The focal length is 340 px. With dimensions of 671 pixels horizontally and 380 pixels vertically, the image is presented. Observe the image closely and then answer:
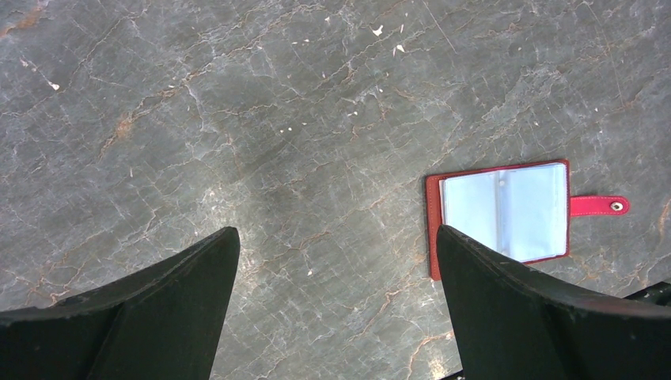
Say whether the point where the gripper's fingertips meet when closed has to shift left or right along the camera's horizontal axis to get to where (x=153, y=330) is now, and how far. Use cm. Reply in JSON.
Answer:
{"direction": "left", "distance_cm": 4.3}

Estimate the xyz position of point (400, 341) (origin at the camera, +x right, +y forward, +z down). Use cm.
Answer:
(6.0, 34.3, 15.1)

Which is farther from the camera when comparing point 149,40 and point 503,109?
point 503,109

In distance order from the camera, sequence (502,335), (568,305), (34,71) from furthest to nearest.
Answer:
(34,71) > (502,335) > (568,305)

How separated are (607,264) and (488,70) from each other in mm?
256

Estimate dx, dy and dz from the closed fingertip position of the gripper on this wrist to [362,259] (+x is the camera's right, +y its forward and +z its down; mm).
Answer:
(22, 177, 46)

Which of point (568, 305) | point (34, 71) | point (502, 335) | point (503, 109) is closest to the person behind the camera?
point (568, 305)

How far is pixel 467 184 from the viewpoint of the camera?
0.327 metres

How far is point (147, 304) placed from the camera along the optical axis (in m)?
0.078

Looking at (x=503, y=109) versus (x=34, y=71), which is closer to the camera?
(x=34, y=71)

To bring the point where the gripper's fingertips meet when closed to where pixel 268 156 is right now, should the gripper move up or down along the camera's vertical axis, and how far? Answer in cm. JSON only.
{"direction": "up", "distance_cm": 4.9}

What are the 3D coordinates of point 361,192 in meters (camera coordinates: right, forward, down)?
(0.019, 0.319, 0.001)

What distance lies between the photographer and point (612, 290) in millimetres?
383

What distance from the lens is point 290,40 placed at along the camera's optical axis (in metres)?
0.293

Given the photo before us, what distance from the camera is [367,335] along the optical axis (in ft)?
1.101

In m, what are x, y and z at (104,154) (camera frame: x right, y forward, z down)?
(-0.193, 0.277, -0.030)

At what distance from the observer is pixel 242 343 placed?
12.38 inches

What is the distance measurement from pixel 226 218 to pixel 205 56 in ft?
0.452

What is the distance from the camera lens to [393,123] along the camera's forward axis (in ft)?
1.041

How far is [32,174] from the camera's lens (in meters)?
0.270

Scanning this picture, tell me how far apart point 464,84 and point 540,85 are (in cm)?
8.4

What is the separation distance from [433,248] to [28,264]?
0.350m

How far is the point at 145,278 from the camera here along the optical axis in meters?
0.090

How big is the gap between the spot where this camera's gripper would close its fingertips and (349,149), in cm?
17.3

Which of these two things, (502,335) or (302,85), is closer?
(502,335)

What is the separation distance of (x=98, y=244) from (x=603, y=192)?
496mm

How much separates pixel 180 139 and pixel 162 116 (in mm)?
23
